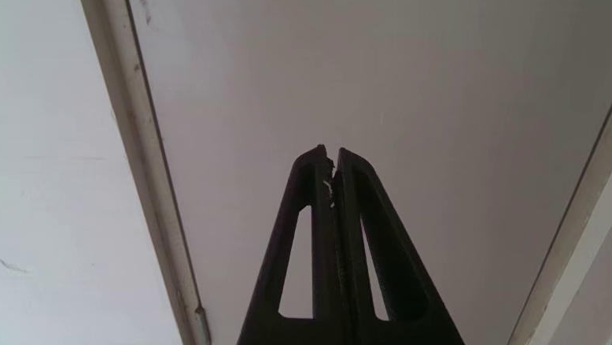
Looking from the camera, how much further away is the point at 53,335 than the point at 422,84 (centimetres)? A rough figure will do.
30cm
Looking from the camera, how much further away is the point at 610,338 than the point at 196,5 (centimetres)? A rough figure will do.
25cm
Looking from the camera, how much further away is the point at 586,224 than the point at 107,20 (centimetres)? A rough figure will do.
14cm
